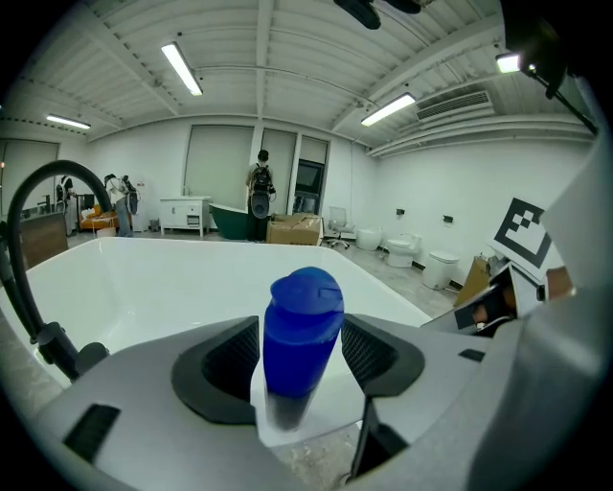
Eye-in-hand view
The surface at 350,228 — depth? (in m) Answer: 3.2 metres
I'm trying to figure out if the surface at 185,215 or the surface at 297,141 is closer to the camera. Which? Answer: the surface at 185,215
The surface at 359,268 is less than 0.3 metres from camera, true? (Y/N) Answer: N
If I'm looking through this camera, how far away is the surface at 429,233? (in m) Answer: 2.2 metres
Tell me the distance from the viewpoint to the surface at 278,196. (in m) Answer: 3.3 metres
